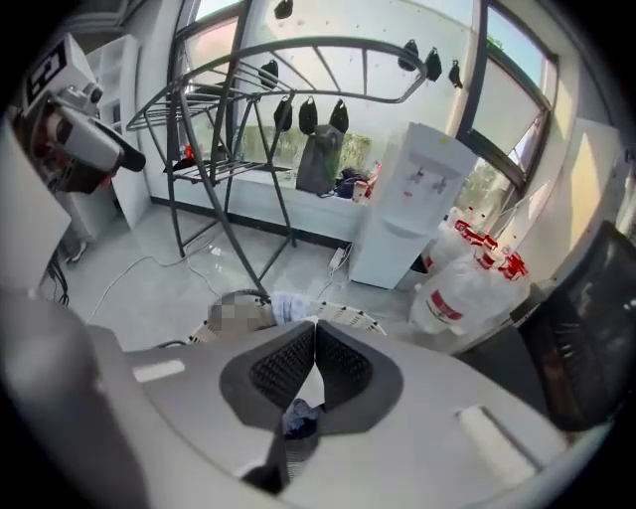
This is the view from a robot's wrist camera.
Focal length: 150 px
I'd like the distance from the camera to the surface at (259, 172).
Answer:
105.5 centimetres
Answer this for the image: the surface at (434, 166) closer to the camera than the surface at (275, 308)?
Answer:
nope
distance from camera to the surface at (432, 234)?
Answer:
60.0 centimetres
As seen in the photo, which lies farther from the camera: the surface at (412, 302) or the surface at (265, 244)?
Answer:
the surface at (265, 244)
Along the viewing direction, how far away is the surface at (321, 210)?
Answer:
94.7 centimetres
